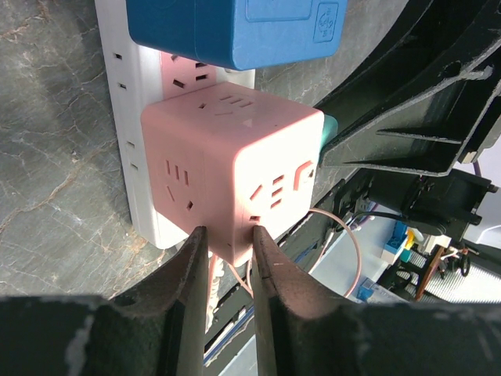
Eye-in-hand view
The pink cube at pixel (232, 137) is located 5 centimeters from the end effector's fingertips.
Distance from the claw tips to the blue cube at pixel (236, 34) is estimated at 8 centimeters.
